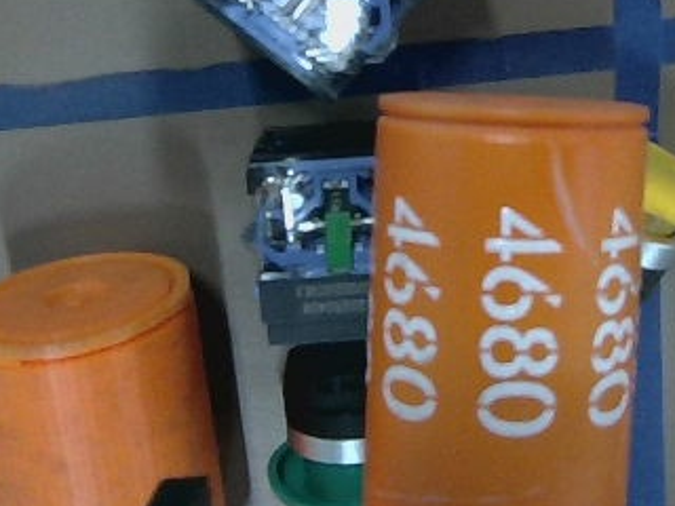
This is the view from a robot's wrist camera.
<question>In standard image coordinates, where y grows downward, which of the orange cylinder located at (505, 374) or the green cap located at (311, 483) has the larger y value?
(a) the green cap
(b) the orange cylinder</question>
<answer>(a)</answer>
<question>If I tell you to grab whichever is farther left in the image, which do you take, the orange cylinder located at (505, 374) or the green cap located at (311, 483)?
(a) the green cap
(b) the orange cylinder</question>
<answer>(a)</answer>
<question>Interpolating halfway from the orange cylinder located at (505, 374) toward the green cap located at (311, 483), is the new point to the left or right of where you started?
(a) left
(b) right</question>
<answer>(a)</answer>
